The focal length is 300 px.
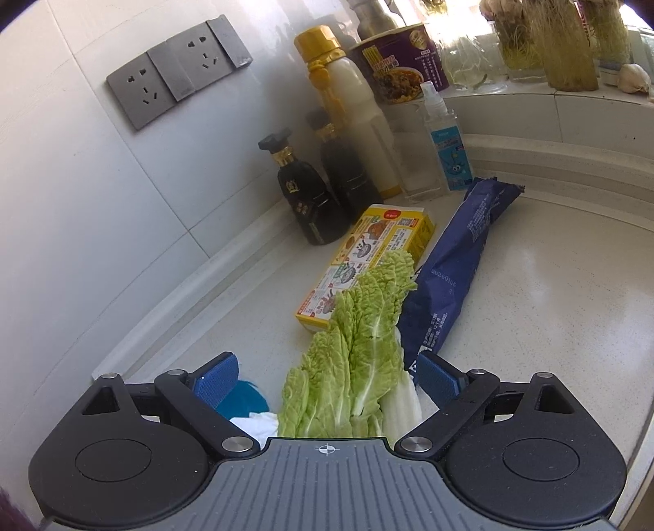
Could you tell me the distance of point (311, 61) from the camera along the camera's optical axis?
0.970 feet

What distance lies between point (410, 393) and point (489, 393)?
0.105 meters

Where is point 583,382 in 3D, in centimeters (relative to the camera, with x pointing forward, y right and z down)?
(13.0, 15.4, 6.1)

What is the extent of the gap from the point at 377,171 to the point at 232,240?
0.205 meters

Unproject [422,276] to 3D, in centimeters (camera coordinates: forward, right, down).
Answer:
(21.3, 6.6, -0.5)

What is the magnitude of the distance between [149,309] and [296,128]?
1.018 feet

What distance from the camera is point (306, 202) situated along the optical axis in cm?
35.5

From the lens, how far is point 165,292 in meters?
0.350

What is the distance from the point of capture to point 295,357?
26.4 centimetres

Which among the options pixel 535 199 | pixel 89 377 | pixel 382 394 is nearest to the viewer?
pixel 382 394

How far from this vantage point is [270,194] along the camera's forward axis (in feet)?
1.272

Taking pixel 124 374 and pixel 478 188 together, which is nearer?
pixel 478 188

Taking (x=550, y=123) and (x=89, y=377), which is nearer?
(x=550, y=123)

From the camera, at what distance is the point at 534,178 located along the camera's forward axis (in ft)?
0.860

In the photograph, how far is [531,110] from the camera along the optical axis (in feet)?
0.725

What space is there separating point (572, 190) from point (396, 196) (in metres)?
0.225

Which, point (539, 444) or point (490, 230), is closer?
point (539, 444)

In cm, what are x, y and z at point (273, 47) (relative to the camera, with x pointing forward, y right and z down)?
(31.4, -7.7, -31.6)

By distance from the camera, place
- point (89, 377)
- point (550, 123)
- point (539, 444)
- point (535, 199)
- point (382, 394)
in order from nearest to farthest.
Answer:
1. point (539, 444)
2. point (382, 394)
3. point (550, 123)
4. point (535, 199)
5. point (89, 377)

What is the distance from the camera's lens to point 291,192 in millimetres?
351

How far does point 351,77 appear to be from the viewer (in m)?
0.304

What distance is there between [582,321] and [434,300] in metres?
0.113

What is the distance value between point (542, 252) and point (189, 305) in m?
0.394
